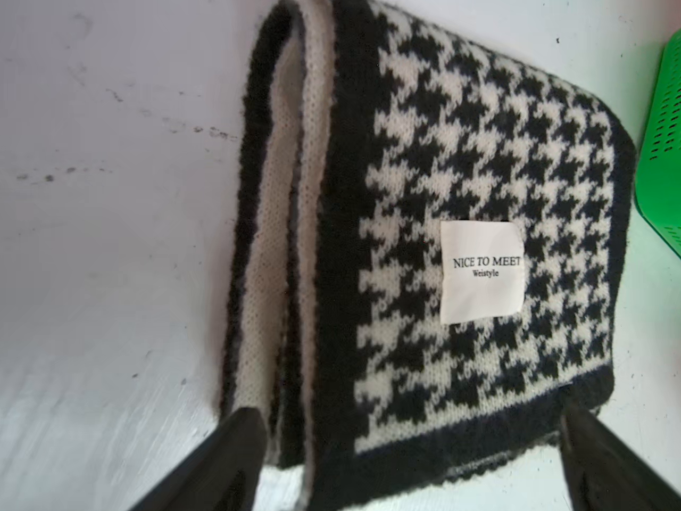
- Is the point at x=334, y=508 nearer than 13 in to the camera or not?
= Yes
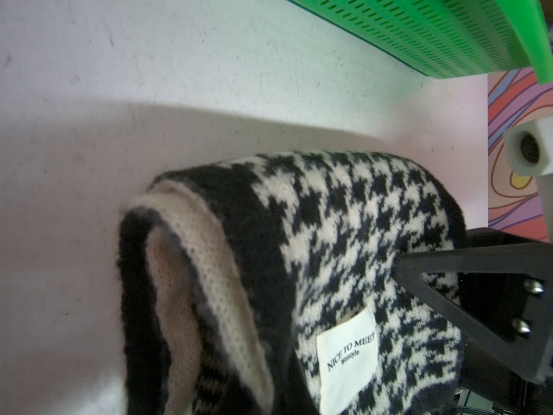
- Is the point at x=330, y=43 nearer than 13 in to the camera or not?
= Yes
